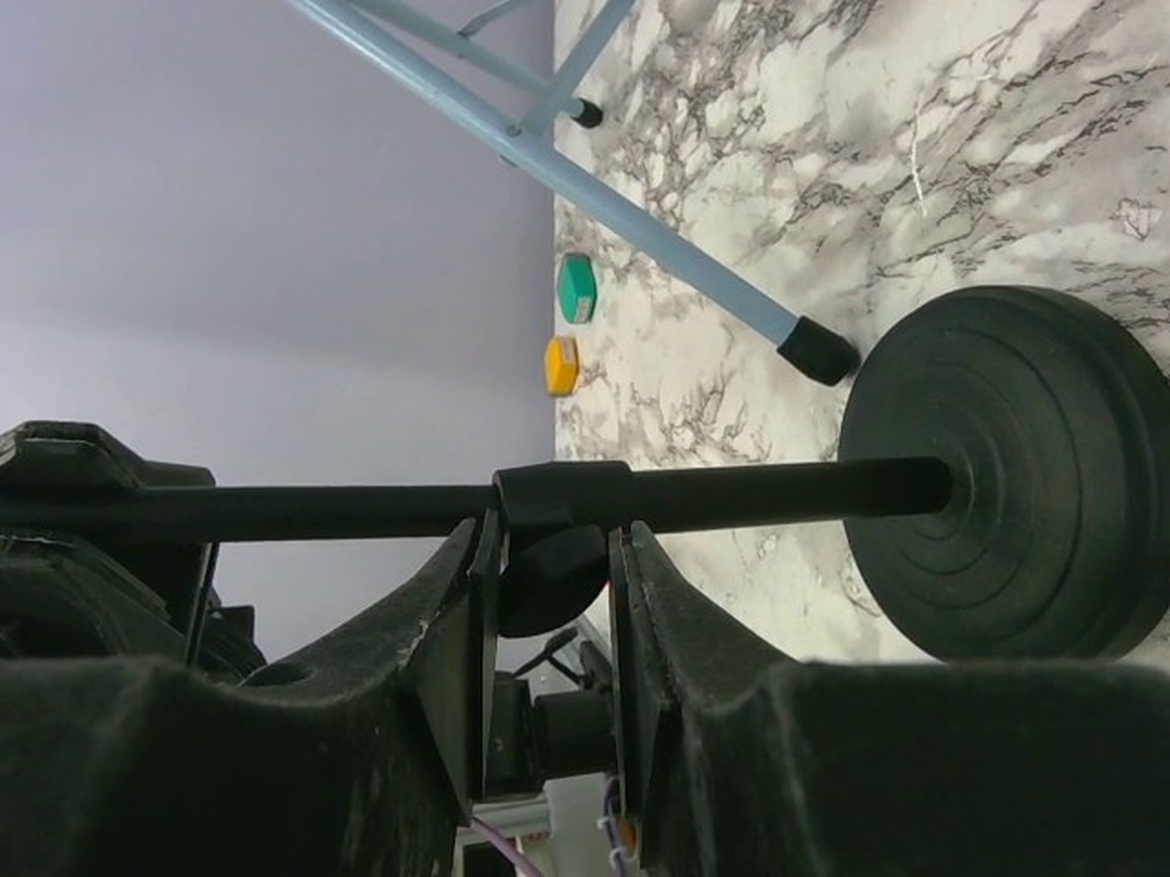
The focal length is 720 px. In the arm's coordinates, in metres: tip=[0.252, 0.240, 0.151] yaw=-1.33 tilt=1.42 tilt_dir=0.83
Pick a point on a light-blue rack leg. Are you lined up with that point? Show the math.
Light-blue rack leg: at (814, 348)
Going straight down, the gripper lands at: (562, 537)
Error right in the picture: about -0.084 m (as if seen from straight overhead; perspective puts the point's pixel right of the landing spot)
Error up in the picture: about 0.065 m
Picture right, in the arm's axes = (cos(yaw), sin(yaw)) = (cos(-1.33), sin(-1.33)) = (0.238, -0.971)
Picture up, in the arm's axes = (-sin(yaw), cos(yaw)) = (0.971, 0.238)
Move = error right * picture right + error up * picture up = -0.084 * (0.238, -0.971) + 0.065 * (0.971, 0.238) = (0.043, 0.097) m
Target = tip + move = (0.252, 0.240) + (0.043, 0.097) = (0.295, 0.337) m
Length of the move = sqrt(0.043^2 + 0.097^2) = 0.106 m
Lined up (within 0.02 m)? 0.106 >= 0.02, so no
